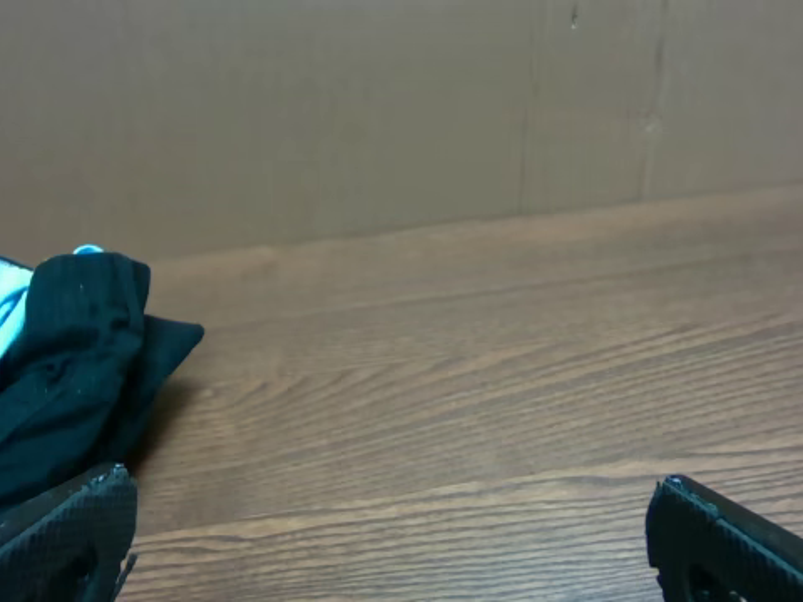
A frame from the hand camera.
- What is the current distance between the fingertips and the dark fabric at (54,423)?
- 21.4 centimetres
